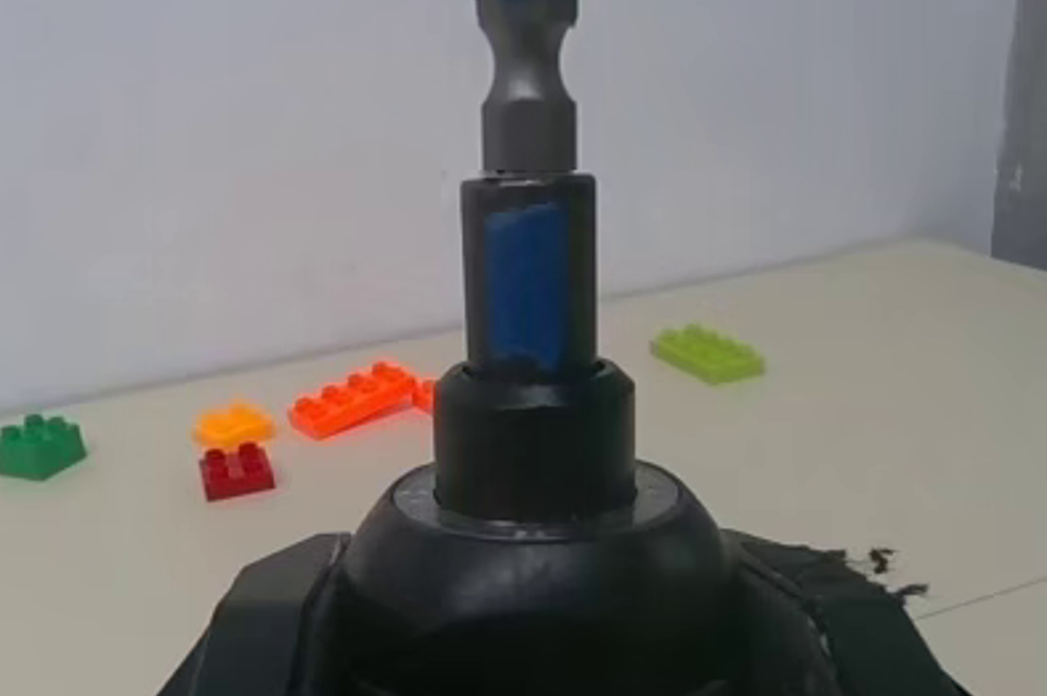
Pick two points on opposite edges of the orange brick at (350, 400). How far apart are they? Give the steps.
Real size ≈ 6.6 cm
Opposite edges: (293, 427), (410, 374)
Size in pixels = √((410 − 293)² + (427 − 374)²) = 128 px
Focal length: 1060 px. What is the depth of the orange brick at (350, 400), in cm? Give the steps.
Distance = focal length × real size / size in pixels = 1060 × 6.6 / 128 = 54.7 cm
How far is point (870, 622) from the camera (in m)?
0.073
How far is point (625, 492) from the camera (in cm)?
8.5
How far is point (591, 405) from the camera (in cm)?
8.1
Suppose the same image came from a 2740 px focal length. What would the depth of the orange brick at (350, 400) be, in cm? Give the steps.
Distance = focal length × real size / size in pixels = 2740 × 6.6 / 128 = 141.3 cm
